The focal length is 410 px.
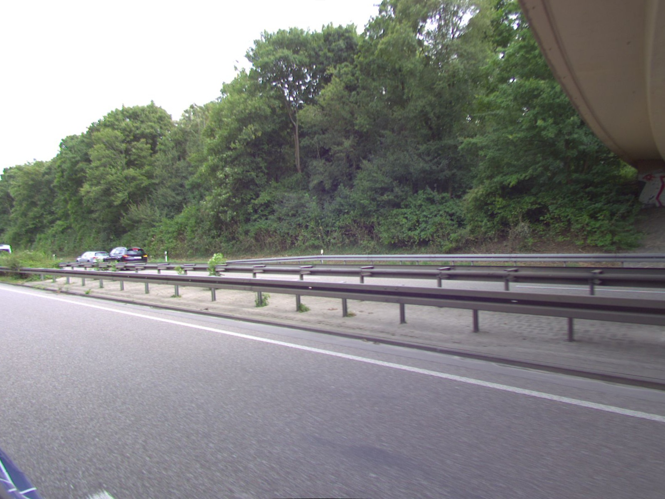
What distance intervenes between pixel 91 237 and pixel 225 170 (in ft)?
119

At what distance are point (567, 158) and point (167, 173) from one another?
4527 cm

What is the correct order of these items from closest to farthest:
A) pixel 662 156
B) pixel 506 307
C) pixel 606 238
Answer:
pixel 506 307 < pixel 606 238 < pixel 662 156

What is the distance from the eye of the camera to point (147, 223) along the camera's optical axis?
164 feet

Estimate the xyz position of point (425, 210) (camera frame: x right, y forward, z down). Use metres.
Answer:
(5.82, 26.20, -2.37)

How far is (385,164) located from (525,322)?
23.3 metres

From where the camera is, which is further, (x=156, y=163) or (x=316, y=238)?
(x=156, y=163)

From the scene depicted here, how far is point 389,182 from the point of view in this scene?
27326 mm

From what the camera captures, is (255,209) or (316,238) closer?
(316,238)

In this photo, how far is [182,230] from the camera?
44983 mm

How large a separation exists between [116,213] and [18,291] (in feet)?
139

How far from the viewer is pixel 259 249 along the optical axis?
37.3 metres

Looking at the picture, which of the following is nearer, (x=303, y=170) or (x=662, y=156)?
(x=662, y=156)

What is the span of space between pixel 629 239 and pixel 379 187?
45.1ft

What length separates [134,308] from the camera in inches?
445

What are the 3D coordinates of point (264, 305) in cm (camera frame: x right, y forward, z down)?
(-165, 996, 131)

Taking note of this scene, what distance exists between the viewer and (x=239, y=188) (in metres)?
36.8

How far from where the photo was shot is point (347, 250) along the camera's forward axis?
30170 mm

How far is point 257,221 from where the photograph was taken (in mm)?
37102

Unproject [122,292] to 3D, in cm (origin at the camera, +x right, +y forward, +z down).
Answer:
(-757, 1480, 153)

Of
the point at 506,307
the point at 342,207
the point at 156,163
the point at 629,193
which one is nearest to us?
the point at 506,307

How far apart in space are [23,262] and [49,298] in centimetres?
1202

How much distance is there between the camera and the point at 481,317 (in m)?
7.44
